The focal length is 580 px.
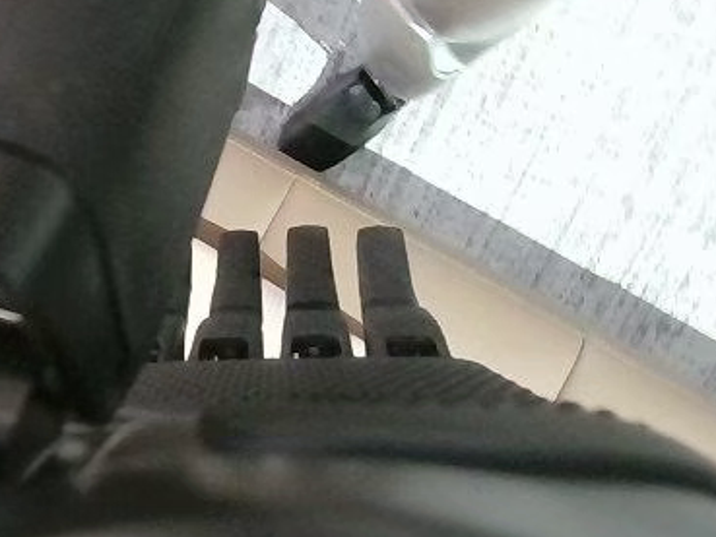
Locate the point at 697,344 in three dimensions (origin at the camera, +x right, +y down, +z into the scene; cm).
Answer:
(37.1, 8.1, 78.0)

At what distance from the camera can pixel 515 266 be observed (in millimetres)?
733

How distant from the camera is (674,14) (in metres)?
0.666

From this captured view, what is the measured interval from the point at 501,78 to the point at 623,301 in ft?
0.952

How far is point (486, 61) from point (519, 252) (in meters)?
0.219

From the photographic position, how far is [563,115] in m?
0.687

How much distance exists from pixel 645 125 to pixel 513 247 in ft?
0.595

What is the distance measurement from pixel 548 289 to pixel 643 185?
0.486 feet

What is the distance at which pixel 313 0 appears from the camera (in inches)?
25.22

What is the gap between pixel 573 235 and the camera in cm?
72.9

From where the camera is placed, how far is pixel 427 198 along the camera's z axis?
0.702m

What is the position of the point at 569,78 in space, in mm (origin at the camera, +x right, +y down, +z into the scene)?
(217, -204, 675)

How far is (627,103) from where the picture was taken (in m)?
0.689

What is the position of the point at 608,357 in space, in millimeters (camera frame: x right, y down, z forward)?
(207, 74, 580)

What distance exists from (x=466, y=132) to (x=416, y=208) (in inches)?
3.88

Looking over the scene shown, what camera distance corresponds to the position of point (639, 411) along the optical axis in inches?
22.25

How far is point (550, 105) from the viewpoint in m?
0.682

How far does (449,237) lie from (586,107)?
0.639 feet
